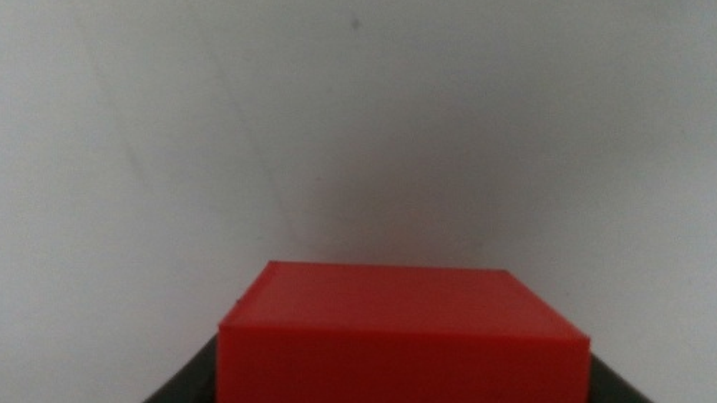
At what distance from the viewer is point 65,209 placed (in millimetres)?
146

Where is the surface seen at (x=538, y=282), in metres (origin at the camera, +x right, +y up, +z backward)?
(0.043, -0.019, -0.155)

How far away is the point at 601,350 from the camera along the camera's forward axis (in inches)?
6.10

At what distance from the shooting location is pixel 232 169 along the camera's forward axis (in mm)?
148

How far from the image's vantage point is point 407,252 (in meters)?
0.151

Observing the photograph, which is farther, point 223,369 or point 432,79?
point 432,79

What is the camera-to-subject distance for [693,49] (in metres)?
0.158

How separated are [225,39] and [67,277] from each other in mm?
66

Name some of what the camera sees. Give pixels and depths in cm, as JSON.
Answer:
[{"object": "red cube", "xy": [402, 366], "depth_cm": 8.8}]

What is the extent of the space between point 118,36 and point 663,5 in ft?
0.417

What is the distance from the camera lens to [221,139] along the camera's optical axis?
0.148 meters

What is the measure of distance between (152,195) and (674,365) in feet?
0.427

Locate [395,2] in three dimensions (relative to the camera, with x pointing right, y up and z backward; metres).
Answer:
(0.009, 0.046, -0.151)

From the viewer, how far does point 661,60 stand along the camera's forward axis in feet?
0.515

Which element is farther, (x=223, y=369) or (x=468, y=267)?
(x=468, y=267)

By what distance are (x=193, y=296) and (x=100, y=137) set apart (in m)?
0.042

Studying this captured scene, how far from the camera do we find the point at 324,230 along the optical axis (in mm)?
149
